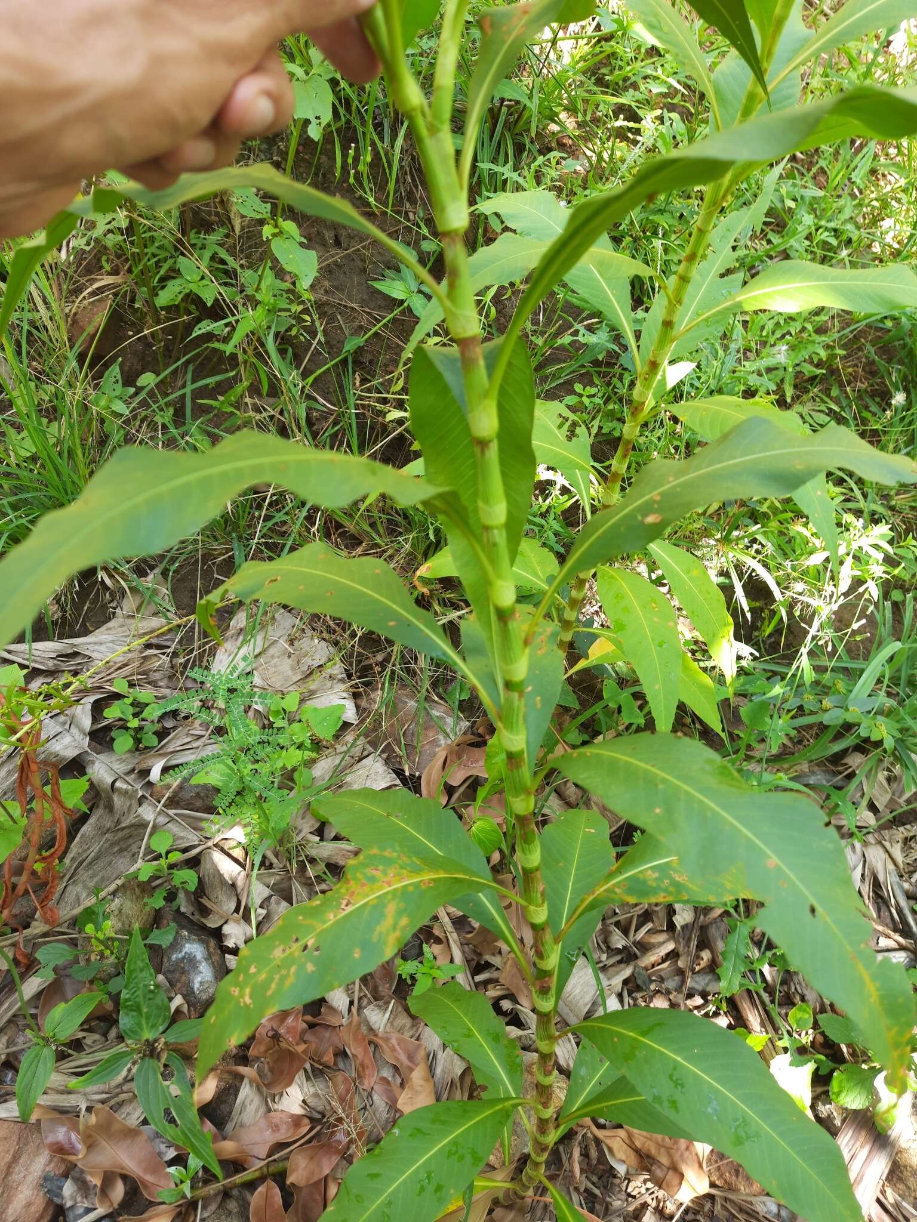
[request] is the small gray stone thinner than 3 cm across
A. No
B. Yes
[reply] A
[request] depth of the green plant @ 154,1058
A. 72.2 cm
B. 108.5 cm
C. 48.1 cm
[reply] A
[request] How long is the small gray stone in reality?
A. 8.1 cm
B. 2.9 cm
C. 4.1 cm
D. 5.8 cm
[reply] A
